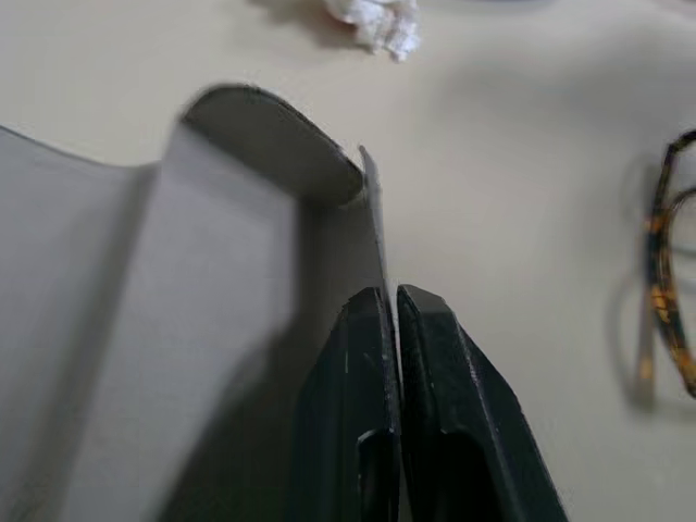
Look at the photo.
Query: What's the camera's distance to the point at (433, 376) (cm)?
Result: Approx. 6.4 cm.
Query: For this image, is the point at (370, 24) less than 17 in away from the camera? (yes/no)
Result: Yes.
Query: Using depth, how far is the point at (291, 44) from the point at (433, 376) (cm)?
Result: Approx. 17.8 cm.
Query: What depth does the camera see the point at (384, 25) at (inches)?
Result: Approx. 7.7 in.
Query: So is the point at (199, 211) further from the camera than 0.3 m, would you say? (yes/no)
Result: No.
